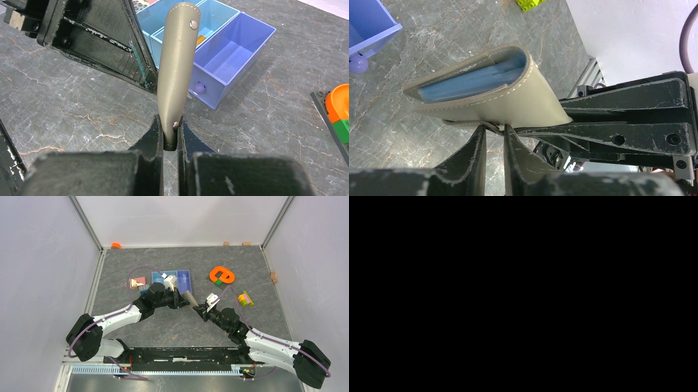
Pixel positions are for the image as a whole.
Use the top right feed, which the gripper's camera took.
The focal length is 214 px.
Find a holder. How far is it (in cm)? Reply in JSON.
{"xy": [497, 99], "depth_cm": 10.3}
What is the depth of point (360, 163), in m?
0.215
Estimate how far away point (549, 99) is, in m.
0.126
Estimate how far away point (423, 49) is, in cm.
27.6
